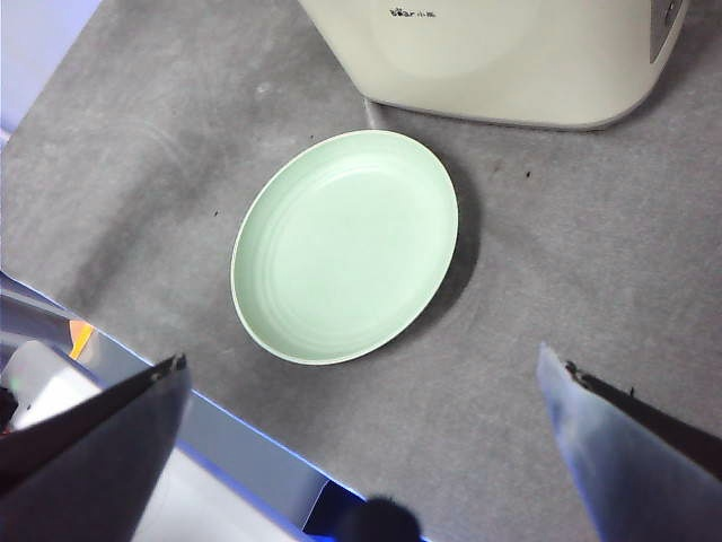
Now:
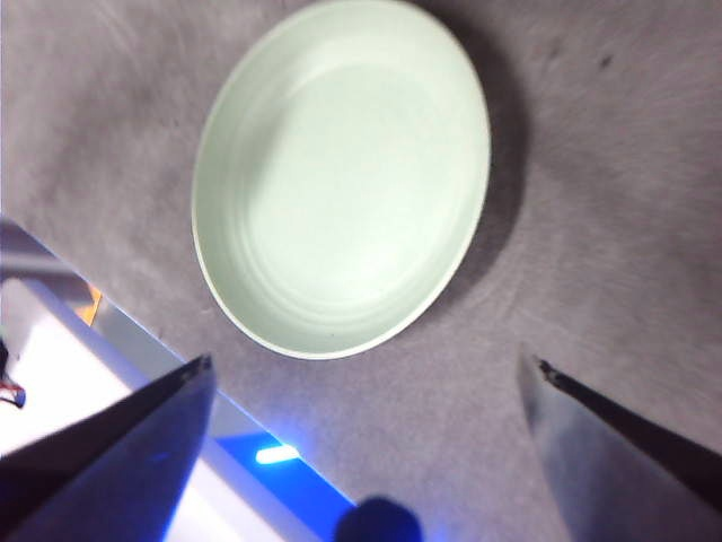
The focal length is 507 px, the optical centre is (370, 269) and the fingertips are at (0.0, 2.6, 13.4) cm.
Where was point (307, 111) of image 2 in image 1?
[327, 201]
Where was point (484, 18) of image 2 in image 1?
[452, 148]
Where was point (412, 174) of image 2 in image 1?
[402, 239]
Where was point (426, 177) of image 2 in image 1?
[413, 241]
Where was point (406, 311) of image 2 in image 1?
[395, 326]
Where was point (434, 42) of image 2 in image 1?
[421, 157]
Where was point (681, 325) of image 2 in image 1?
[581, 325]
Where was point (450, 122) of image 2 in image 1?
[430, 206]
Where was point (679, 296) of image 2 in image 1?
[578, 307]
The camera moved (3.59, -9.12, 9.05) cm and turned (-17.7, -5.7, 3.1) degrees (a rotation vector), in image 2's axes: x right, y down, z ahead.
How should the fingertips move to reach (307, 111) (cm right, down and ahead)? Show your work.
Match in image 1: (327, 201)
Lens distortion: small
Corrected for the turn = (327, 201) rotated by (17.7, 5.7, -3.1) degrees = (368, 31)
Disparity in y = 31 - 111 = -80 px
Pixels from centre = 31 - 269 = -238 px
Depth = (focal length * move down - pixels from centre * move ahead) / disparity = (507 * (-9.12) - (-238) * 9.05) / (-80) = (-4623.84 - (-2153.9)) / (-80) = -2469.94 / (-80) = 30.9 cm
Right of the camera = (x - centre x) * depth / focal length = (307 - 370) * 30.9 / 507 = -3.8 cm
Down from the camera = (y - centre y) * depth / focal length = (111 - 269) * 30.9 / 507 = -9.6 cm
Offset = (right, down, depth) - fingertips = (-3.8, -9.6, 30.9) - (0.0, 2.6, 13.4) = (-3.8, -12.2, 17.5) cm
Would closing now pinch that exact spot? no
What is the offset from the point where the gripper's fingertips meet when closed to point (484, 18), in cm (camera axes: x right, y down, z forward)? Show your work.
Match in image 1: (452, 148)
Lens distortion: small
Corrected for the turn = (452, 148) rotated by (17.7, 5.7, -3.1) degrees = (508, -49)
Disparity in y = -49 - 18 = -67 px
Pixels from centre = -49 - 269 = -318 px
Depth = (focal length * move down - pixels from centre * move ahead) / disparity = (507 * (-9.12) - (-318) * 9.05) / (-67) = (-4623.84 - (-2877.9)) / (-67) = -1745.94 / (-67) = 26.1 cm
Right of the camera = (x - centre x) * depth / focal length = (484 - 370) * 26.1 / 507 = 5.9 cm
Down from the camera = (y - centre y) * depth / focal length = (18 - 269) * 26.1 / 507 = -12.9 cm
Offset = (right, down, depth) - fingertips = (5.9, -12.9, 26.1) - (0.0, 2.6, 13.4) = (5.9, -15.5, 12.7) cm
Would closing now pinch that exact spot? no
